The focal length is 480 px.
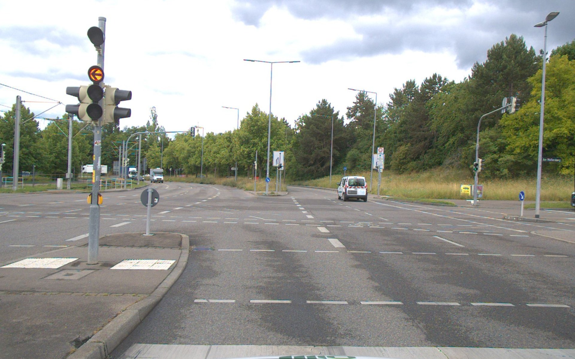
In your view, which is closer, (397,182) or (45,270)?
(45,270)

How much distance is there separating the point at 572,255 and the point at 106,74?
9782 millimetres

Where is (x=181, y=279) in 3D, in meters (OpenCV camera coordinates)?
(-1.63, 1.45, 7.16)

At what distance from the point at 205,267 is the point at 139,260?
121 centimetres

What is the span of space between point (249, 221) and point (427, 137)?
60.0 meters

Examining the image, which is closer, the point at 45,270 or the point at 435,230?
the point at 45,270

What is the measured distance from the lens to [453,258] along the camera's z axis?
9.41 m

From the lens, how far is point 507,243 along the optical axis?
12.0m

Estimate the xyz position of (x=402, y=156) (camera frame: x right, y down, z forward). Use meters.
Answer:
(16.28, -2.77, 71.47)

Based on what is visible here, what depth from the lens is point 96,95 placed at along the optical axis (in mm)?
7629

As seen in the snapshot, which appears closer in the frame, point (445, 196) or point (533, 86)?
point (445, 196)

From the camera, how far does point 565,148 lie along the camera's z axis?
46584mm

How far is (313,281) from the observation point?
23.6 ft

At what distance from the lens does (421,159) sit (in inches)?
2699

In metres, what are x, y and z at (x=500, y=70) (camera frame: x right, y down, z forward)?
(22.80, -11.08, 52.82)

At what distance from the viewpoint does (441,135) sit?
68034 millimetres

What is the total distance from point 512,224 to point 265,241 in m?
10.8

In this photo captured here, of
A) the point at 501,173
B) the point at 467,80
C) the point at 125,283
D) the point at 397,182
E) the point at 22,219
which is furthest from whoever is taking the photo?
the point at 467,80

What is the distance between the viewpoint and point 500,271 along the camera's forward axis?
8.24m

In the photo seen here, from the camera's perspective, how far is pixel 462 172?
2275 inches

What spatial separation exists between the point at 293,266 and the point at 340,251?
1986mm

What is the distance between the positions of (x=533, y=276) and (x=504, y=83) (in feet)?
164

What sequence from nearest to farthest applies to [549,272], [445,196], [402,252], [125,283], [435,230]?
[125,283]
[549,272]
[402,252]
[435,230]
[445,196]
